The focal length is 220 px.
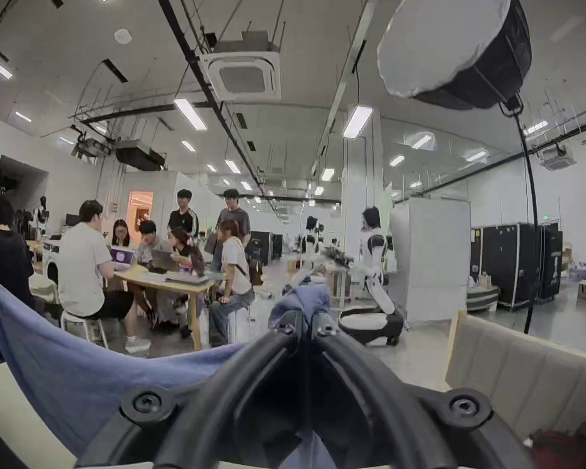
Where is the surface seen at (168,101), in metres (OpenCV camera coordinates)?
(-3.605, -3.643, 4.900)

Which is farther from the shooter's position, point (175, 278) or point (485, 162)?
point (485, 162)

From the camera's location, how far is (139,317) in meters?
2.339

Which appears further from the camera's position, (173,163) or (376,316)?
(173,163)

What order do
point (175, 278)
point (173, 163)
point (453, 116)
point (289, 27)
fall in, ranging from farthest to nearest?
point (173, 163)
point (453, 116)
point (289, 27)
point (175, 278)

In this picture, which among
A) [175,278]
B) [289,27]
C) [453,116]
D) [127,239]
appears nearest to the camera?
[175,278]

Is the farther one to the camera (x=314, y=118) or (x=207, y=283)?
(x=314, y=118)

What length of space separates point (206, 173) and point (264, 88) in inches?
227.91

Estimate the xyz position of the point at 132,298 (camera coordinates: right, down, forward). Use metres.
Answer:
(-1.377, 0.564, 1.548)

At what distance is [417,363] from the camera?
1.630 metres

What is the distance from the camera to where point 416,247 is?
259.8 centimetres

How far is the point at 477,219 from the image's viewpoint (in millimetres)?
5429

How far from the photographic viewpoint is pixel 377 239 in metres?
2.130

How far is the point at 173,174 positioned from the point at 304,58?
16.853 ft

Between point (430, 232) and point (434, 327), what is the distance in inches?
51.52

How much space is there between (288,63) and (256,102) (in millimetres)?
1921

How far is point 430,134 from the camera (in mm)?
5963

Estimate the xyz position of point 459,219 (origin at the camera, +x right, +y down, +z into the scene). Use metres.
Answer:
(2.289, -0.170, 2.479)

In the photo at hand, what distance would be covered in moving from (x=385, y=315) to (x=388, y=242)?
80.9 cm

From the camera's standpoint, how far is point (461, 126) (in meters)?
5.108

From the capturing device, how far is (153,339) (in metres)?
1.872

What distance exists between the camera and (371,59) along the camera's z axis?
3.581 m

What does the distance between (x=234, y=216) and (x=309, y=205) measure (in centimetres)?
547.6
